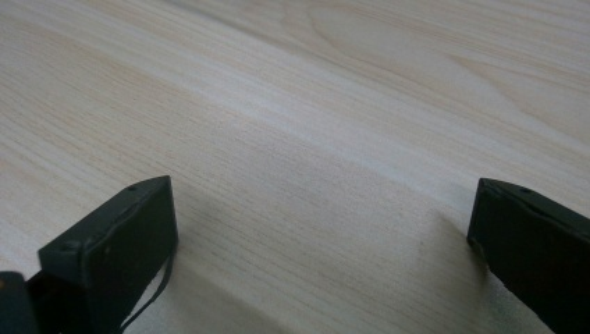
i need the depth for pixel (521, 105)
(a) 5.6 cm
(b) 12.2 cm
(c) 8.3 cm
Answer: b
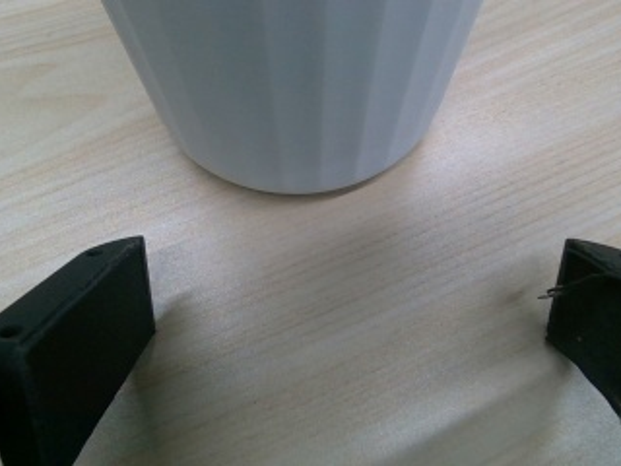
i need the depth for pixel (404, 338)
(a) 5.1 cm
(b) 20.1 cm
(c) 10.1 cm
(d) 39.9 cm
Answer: c
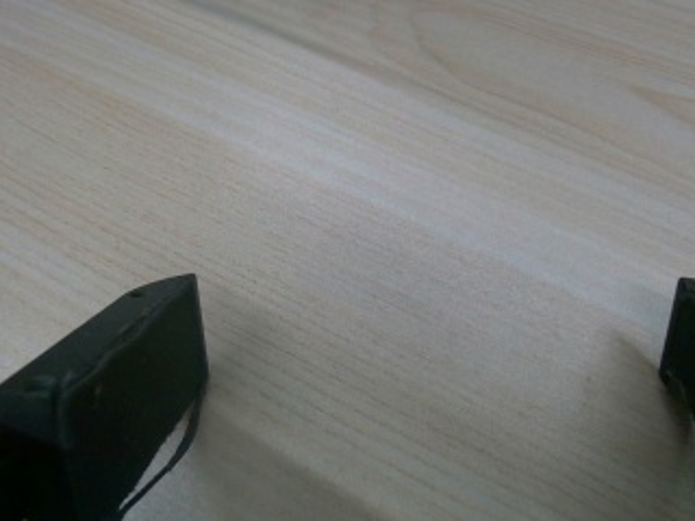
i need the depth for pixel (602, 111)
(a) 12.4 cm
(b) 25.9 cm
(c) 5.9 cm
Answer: a
